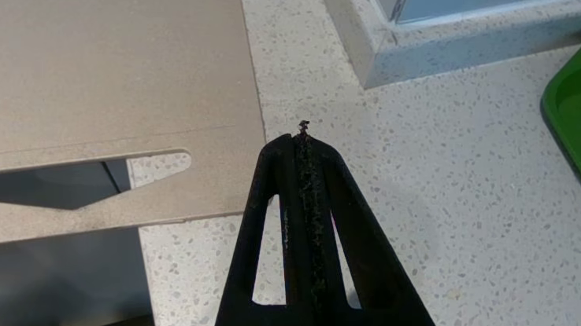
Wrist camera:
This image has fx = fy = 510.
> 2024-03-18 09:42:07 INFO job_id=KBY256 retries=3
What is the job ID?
The job ID is KBY256.
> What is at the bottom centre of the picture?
It is a black gripper finger, tapering to a point.
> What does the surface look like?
It is a pale, speckled countertop.
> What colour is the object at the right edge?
The object at the right edge is green.
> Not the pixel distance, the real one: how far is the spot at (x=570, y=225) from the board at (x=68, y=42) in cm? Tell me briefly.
Straight-line distance, the spot at (x=570, y=225) to the board at (x=68, y=42): 35.9cm.
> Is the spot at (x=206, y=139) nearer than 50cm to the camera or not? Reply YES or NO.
YES.
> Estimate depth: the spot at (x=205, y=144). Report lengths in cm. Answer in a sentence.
From the lens, the spot at (x=205, y=144) is about 32.7cm away.
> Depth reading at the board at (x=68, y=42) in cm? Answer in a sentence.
The estimated depth of the board at (x=68, y=42) from the camera is 35.5cm.
